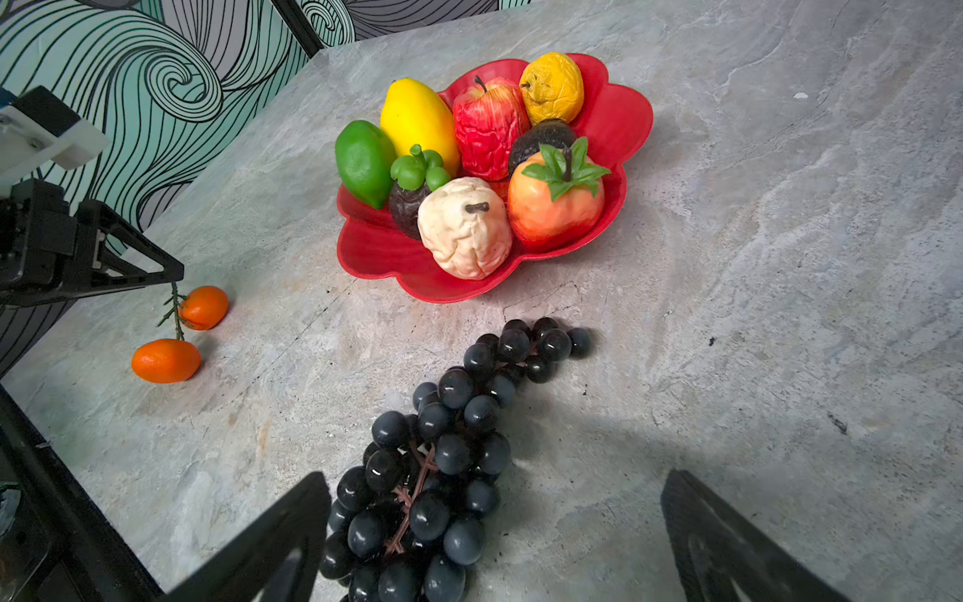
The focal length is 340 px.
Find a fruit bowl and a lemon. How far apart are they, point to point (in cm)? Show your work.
Fruit bowl: pixel (376, 252), depth ≈ 27.3 cm
Lemon: pixel (553, 93), depth ≈ 26.4 cm
Difference across the image ≈ 18.2 cm
Depth difference = 27.3 - 26.4 = 0.9 cm
Distance = sqrt(difference across the image^2 + depth difference^2) = sqrt(18.2^2 + 0.9^2) = 18.2 cm
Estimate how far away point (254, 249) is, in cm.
39.5
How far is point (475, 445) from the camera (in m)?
0.169
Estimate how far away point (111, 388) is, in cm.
34.7
